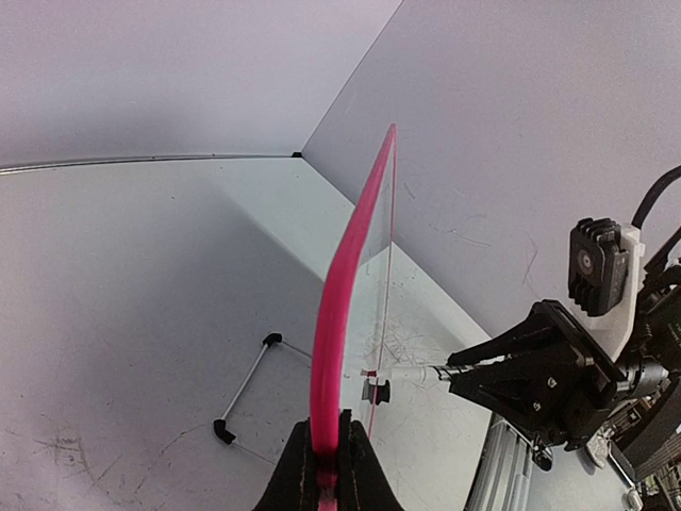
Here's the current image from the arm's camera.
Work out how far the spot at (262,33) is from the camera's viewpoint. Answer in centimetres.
The spot at (262,33) appears at a camera distance of 56.7 centimetres.
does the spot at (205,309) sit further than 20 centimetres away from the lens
Yes.
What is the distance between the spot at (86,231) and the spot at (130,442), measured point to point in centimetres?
Taking depth into account, the spot at (86,231) and the spot at (130,442) are 26.4 centimetres apart.
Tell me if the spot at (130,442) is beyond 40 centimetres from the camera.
No.
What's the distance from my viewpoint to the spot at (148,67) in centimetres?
The image puts the spot at (148,67) at a depth of 45.7 centimetres.
